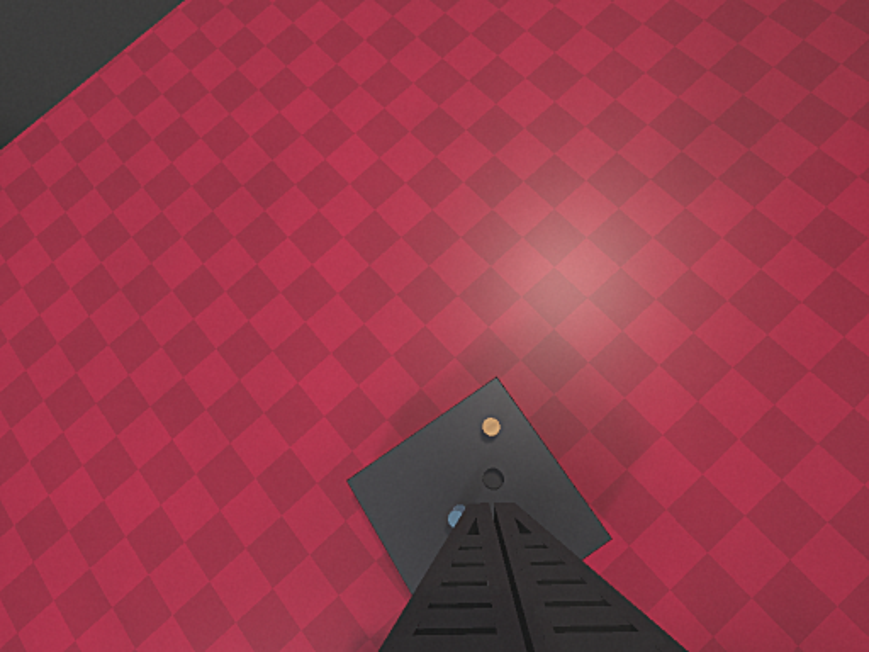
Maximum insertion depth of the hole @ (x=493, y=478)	0.5 centimetres
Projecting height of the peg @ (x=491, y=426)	0.8 centimetres
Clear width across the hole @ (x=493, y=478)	0.8 centimetres
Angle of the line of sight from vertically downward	15 degrees
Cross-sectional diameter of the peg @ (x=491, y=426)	0.6 centimetres
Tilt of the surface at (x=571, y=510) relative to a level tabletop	0 degrees
